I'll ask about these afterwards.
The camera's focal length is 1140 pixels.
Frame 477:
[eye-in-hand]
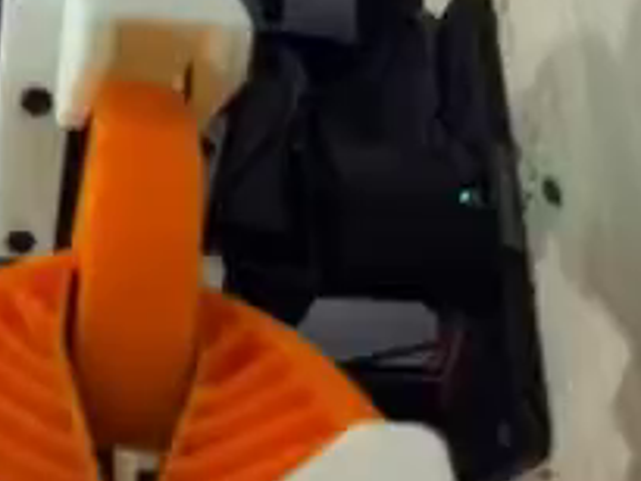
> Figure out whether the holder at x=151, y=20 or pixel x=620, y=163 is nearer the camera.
holder at x=151, y=20
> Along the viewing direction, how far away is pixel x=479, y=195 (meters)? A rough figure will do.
0.45
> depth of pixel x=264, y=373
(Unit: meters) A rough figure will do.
0.17
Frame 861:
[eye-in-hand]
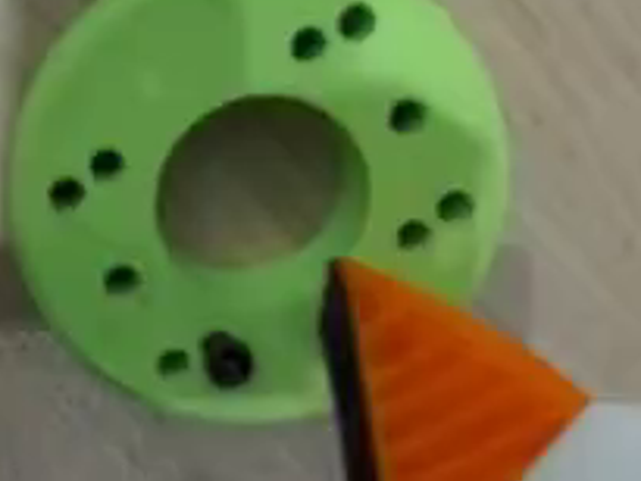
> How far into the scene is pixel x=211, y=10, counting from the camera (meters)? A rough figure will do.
0.19
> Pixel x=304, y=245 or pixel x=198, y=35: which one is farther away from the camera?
pixel x=304, y=245
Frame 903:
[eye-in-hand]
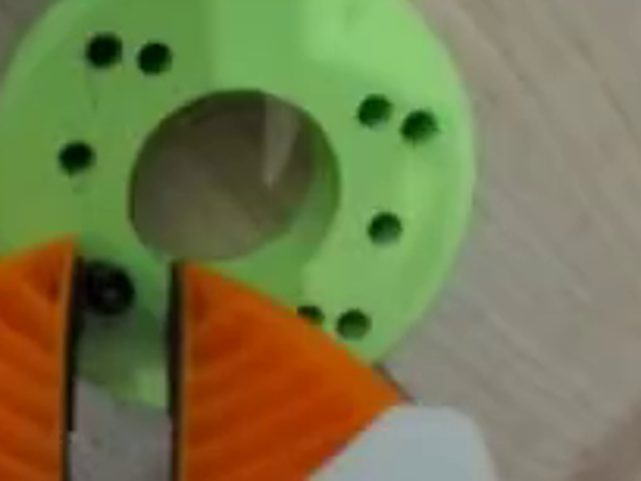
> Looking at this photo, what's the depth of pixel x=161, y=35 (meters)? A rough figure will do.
0.19
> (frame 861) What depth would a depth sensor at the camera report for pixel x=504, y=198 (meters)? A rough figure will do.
0.22
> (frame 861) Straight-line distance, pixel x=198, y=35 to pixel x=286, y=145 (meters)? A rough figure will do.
0.03
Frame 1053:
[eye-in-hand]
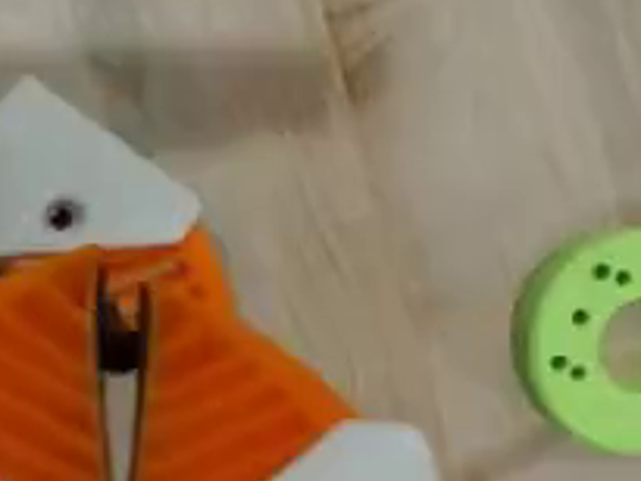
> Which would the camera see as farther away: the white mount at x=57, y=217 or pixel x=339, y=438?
white mount at x=57, y=217
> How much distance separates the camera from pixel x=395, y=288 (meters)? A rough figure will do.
0.46
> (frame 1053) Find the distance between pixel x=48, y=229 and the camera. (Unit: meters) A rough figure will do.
0.25
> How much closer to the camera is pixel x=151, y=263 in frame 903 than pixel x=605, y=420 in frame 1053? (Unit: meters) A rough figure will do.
0.27
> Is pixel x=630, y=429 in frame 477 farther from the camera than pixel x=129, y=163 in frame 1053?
yes
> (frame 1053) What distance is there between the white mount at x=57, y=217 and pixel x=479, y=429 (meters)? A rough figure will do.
0.27
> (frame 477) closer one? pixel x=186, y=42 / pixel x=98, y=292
pixel x=98, y=292
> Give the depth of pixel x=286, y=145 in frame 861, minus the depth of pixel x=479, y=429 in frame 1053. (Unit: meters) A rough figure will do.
-0.26
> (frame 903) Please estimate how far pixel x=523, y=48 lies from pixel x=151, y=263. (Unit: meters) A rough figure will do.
0.08
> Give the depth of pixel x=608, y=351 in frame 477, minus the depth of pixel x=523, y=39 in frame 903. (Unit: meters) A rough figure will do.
0.15
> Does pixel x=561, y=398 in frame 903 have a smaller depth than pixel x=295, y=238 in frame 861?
no
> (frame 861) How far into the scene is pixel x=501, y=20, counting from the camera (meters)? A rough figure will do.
0.22
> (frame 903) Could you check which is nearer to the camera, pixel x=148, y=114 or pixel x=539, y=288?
pixel x=148, y=114
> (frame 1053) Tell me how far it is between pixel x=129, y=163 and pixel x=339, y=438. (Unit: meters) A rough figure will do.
0.12
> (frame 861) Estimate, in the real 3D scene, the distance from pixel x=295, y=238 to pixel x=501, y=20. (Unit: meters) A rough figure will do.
0.06
